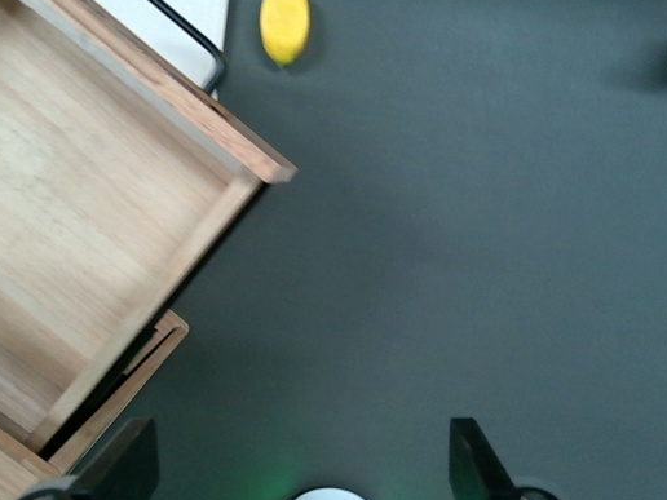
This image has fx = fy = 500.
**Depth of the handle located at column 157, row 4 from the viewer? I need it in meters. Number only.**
0.583

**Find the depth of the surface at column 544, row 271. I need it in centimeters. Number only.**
64.5

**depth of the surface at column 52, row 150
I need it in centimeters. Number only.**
34.5

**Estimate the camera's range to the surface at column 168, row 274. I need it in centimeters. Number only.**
32.8

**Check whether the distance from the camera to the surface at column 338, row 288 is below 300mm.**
no

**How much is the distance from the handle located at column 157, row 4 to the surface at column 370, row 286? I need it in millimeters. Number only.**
428

